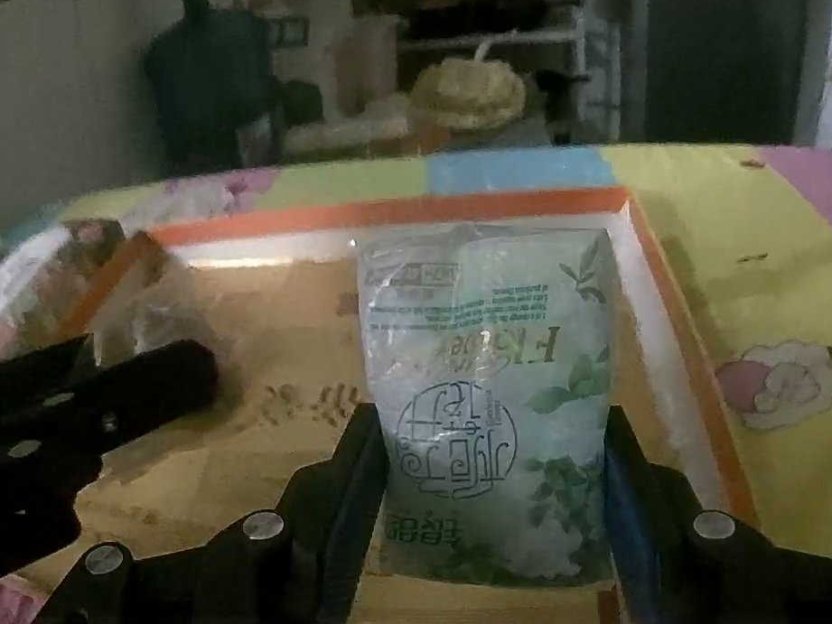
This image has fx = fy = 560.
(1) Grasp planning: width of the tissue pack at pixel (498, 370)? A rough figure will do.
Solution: 0.05 metres
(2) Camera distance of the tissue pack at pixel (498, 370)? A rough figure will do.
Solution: The camera is 0.11 metres from the tissue pack at pixel (498, 370).
